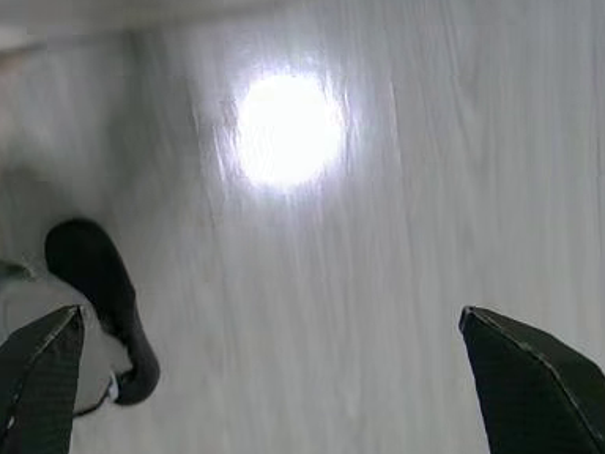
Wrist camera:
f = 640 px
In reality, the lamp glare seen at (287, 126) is 10.1 centimetres wide.
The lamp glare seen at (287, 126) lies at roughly 58.9 centimetres from the camera.
